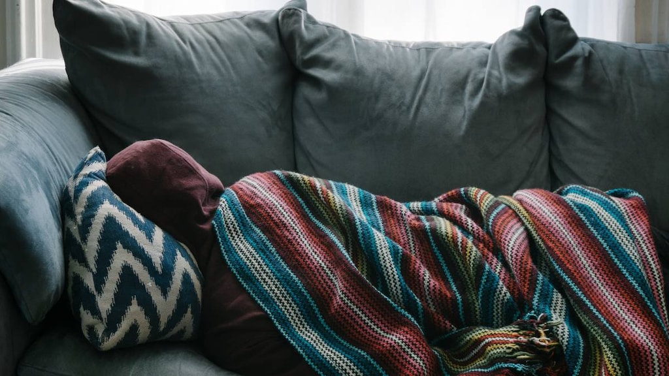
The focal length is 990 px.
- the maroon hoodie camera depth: 2.4 meters.
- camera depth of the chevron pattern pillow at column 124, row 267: 2.2 meters.
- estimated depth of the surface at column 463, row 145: 2.9 meters.
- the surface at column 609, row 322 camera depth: 2.3 meters.
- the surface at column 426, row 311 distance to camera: 2.3 meters.
